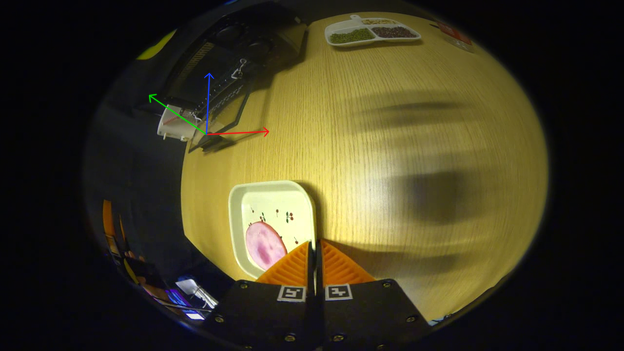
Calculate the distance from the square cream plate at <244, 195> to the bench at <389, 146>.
19.1 cm.
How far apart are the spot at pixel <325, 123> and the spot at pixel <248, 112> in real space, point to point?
17.3 cm.
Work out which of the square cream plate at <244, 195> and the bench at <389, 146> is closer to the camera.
The bench.
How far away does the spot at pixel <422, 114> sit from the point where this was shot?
10.8 cm.
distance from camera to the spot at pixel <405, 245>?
10.6 cm.
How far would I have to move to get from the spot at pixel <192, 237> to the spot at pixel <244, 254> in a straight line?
35.2 cm.
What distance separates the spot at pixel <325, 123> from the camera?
16.3 cm.
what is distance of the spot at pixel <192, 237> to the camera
36.3 cm.
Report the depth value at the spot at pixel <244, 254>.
18.9 cm.
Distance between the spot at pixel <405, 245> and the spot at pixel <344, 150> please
11.7 cm.
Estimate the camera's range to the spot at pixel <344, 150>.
14.7 cm.
